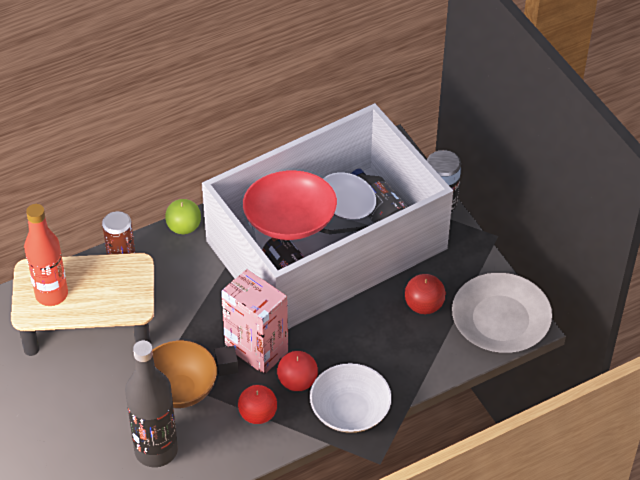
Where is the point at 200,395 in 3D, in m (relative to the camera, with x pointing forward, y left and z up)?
(2.932, 0.208, -0.271)

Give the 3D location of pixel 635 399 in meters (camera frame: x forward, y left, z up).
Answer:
(2.858, -0.536, -0.271)

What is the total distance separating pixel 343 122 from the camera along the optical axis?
10.440 ft

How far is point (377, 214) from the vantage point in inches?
125.49

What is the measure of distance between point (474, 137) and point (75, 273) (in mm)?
853

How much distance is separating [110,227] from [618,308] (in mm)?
942

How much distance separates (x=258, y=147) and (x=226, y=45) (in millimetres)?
389

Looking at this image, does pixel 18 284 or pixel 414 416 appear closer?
pixel 18 284

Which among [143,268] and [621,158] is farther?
[143,268]

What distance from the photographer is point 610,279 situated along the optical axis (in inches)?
120.31

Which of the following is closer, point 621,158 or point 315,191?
point 621,158

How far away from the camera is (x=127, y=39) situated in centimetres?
462.5

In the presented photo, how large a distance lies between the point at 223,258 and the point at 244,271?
220 millimetres

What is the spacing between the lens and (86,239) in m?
4.177

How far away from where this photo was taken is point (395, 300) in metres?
3.129

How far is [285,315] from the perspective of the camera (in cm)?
295.9

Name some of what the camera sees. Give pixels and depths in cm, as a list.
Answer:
- plate (502, 312): 310.8 cm
- can (118, 233): 306.1 cm

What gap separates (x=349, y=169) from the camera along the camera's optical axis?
3.298m
